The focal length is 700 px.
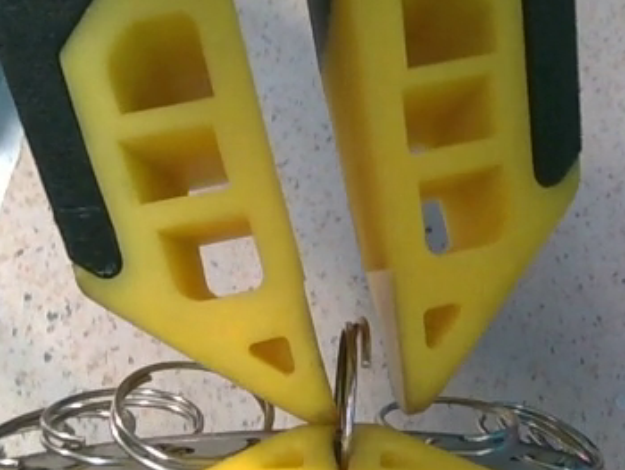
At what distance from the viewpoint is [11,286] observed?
0.282 metres

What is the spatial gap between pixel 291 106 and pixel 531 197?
0.280m

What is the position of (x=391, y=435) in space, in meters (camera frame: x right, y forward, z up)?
(0.010, 0.086, -0.024)

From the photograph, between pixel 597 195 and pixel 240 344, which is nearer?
pixel 240 344

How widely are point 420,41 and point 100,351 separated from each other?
8.74 inches

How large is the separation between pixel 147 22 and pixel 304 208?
25.2cm

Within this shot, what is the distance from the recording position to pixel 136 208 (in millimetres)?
81

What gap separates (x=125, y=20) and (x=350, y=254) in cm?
25.1

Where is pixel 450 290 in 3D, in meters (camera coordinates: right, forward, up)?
(0.017, 0.088, -0.007)

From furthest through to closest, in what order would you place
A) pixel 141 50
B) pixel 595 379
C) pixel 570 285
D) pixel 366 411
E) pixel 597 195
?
pixel 597 195
pixel 570 285
pixel 595 379
pixel 366 411
pixel 141 50

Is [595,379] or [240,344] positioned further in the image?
[595,379]

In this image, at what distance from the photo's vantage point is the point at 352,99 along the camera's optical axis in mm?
91

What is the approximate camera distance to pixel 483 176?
0.087 m

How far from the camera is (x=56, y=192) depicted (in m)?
0.080

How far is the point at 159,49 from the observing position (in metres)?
0.081

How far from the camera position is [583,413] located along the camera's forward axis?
0.308 m

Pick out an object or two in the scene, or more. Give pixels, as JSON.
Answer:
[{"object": "keyring", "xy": [120, 451]}]

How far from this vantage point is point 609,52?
0.431 metres
